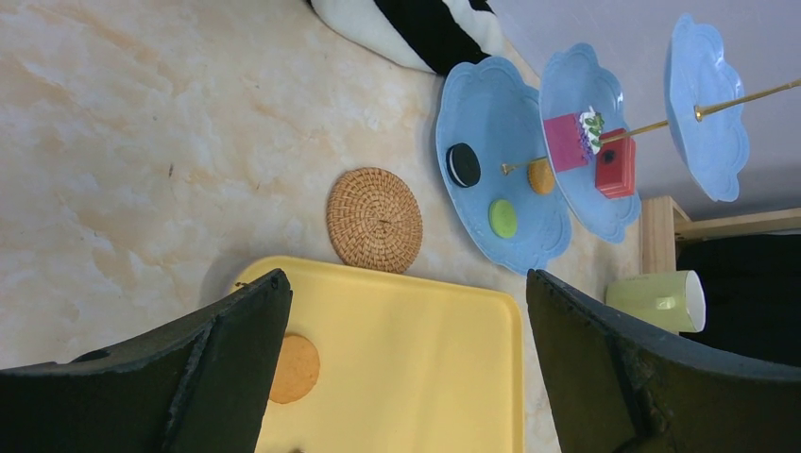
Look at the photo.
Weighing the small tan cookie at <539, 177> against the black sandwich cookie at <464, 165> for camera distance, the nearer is the black sandwich cookie.
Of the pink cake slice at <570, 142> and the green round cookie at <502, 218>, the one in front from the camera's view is the pink cake slice.
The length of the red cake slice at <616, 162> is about 2.3in.
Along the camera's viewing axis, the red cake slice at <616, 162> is 16.4in out.
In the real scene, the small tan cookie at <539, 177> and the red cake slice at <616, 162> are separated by 4.1in, point to point.
